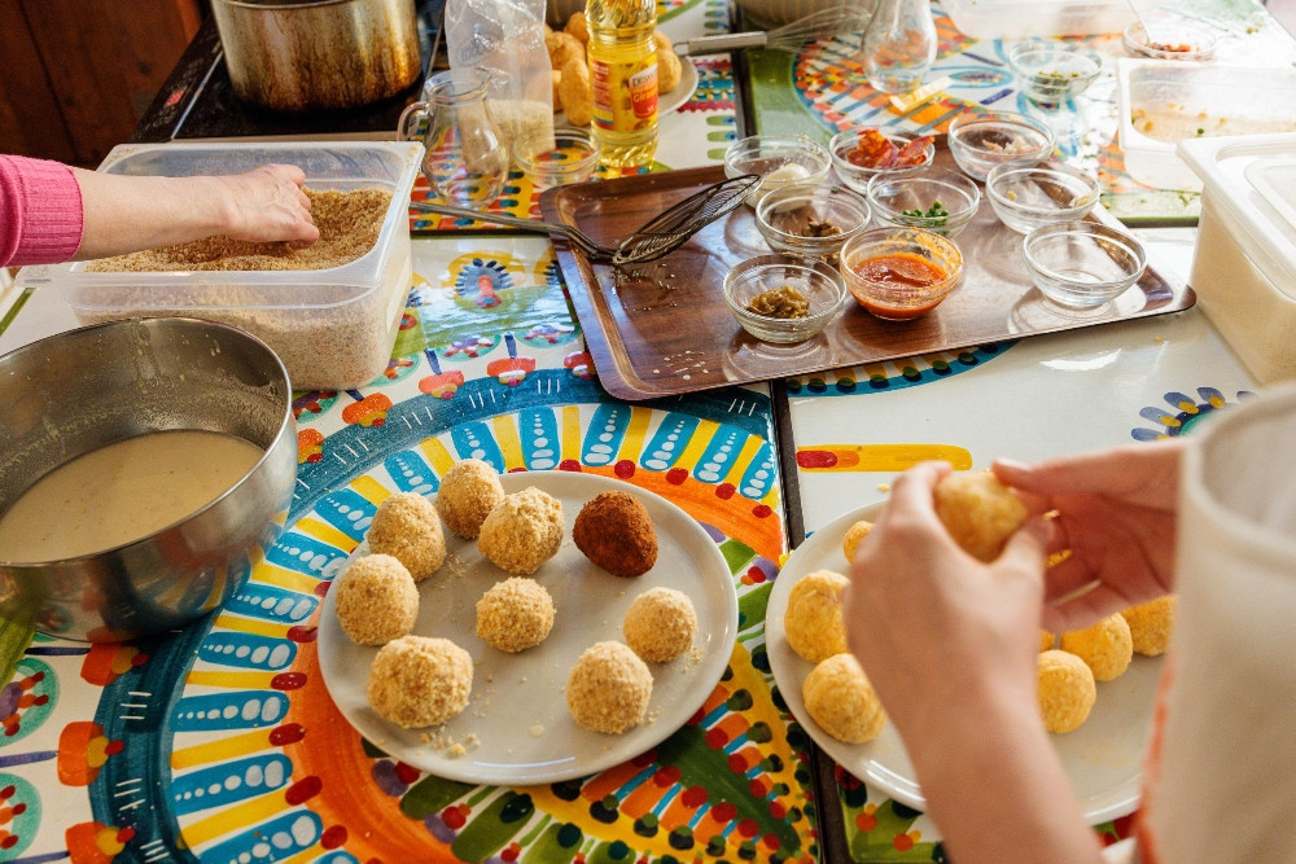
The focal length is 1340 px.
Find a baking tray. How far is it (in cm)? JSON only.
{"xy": [717, 351], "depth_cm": 99.0}
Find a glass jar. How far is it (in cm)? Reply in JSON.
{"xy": [458, 137], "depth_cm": 116.2}
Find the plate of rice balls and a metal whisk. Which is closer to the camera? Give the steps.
Plate of rice balls: at (524, 626), depth ≈ 77.4 cm
Metal whisk: at (643, 236), depth ≈ 107.8 cm
Depths: 77.4 < 107.8
Closer to the camera: plate of rice balls
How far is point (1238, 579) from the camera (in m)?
0.487
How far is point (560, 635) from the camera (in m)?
0.797
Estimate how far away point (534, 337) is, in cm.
102.6
